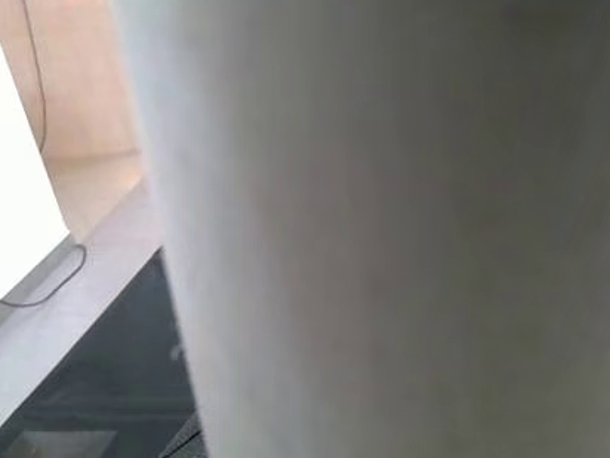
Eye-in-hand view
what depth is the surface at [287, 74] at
around 45 mm
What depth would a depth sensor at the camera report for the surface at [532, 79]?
around 42 mm
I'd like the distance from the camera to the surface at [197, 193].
around 51 mm
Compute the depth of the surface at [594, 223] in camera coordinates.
around 43 mm
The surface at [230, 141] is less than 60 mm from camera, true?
yes
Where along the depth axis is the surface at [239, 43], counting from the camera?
around 46 mm
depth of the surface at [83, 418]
around 361 mm
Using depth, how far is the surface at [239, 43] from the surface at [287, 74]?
around 4 mm
